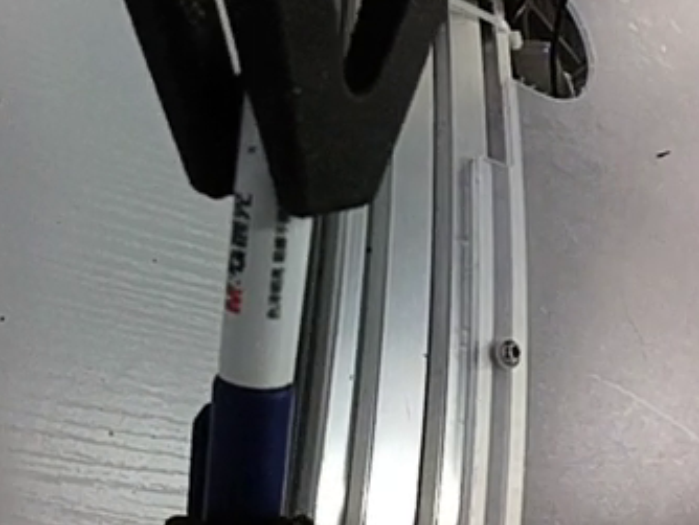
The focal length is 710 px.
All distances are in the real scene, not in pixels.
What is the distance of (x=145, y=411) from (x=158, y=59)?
15.2 centimetres

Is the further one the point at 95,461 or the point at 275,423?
the point at 95,461

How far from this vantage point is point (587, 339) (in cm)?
30.2

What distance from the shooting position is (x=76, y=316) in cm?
20.7

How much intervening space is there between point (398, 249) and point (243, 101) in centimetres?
18.2

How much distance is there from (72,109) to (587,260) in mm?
230

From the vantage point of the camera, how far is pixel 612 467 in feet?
0.951

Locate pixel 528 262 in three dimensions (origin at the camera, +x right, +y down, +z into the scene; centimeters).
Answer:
(7.6, 0.1, 29.6)

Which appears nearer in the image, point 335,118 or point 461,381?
point 335,118

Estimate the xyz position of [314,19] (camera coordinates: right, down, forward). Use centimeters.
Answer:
(-0.3, -2.5, 7.2)

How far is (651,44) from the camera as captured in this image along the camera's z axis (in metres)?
0.427

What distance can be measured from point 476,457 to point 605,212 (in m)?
0.149

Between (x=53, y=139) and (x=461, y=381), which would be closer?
(x=53, y=139)

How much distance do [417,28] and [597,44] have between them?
34.6cm

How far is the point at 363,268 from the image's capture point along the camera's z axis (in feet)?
0.846

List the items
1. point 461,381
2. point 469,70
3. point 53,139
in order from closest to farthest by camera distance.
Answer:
1. point 53,139
2. point 461,381
3. point 469,70

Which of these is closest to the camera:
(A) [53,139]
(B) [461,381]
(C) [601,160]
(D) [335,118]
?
(D) [335,118]

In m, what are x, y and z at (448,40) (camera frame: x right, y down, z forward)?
(0.048, -0.102, 0.319)

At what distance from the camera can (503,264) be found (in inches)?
11.29

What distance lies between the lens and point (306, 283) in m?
0.253

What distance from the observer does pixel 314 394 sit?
0.237m

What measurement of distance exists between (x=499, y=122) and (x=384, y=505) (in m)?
0.176

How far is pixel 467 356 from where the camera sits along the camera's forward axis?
266 millimetres
